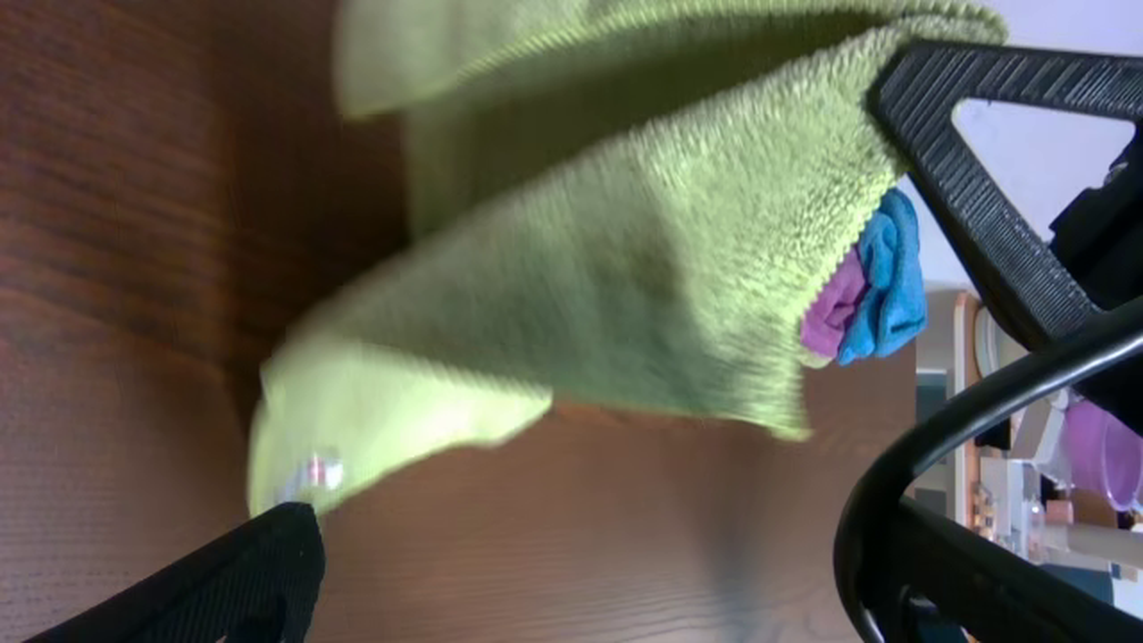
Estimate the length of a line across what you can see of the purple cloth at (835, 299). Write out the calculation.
Physical span ≈ 11.5 cm
Edges: (814, 350), (856, 252)
Span in pixels = √((856 − 814)² + (350 − 252)²) = 107 px
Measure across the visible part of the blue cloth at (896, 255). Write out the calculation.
Physical span ≈ 17.6 cm
Edges: (879, 356), (907, 196)
Span in pixels = √((907 − 879)² + (356 − 196)²) = 162 px
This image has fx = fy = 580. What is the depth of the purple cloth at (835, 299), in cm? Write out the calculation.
Distance from the camera = focal length × physical span ÷ span in pixels = 580 × 11.5 ÷ 107 = 62.3 cm
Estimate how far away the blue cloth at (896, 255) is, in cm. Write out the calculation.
Distance from the camera = focal length × physical span ÷ span in pixels = 580 × 17.6 ÷ 162 = 63.0 cm
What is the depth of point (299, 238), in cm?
28.0
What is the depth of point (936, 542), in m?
0.070
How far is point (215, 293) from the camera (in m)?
0.254
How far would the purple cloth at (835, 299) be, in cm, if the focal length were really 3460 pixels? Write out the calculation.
Distance from the camera = focal length × physical span ÷ span in pixels = 3460 × 11.5 ÷ 107 = 371.9 cm
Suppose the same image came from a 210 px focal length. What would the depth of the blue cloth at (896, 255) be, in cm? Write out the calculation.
Distance from the camera = focal length × physical span ÷ span in pixels = 210 × 17.6 ÷ 162 = 22.8 cm
